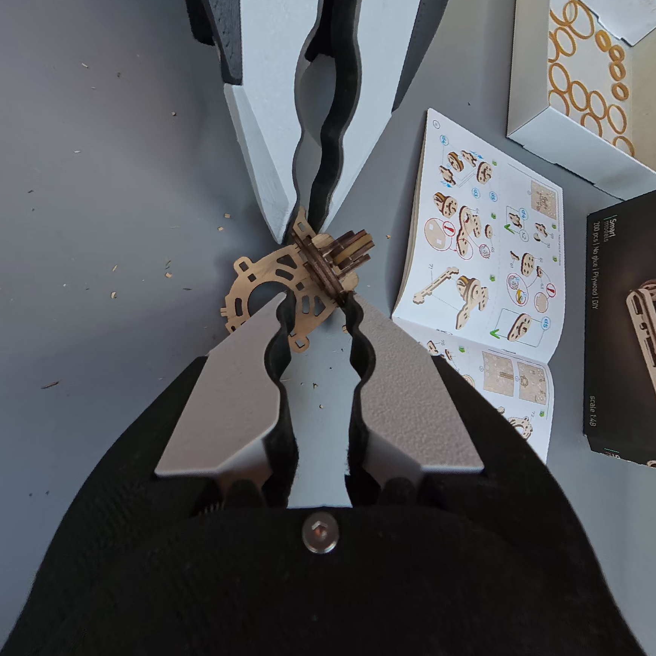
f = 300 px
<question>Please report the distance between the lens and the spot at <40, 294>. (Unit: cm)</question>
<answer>12.6 centimeters</answer>
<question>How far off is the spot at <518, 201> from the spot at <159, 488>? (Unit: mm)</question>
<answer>280 millimeters</answer>
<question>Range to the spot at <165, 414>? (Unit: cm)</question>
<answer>7.6 centimeters</answer>
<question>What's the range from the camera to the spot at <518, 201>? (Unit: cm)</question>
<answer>23.2 centimeters</answer>
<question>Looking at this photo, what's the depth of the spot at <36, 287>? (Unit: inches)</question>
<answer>4.9 inches</answer>
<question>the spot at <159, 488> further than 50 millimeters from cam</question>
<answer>Yes</answer>
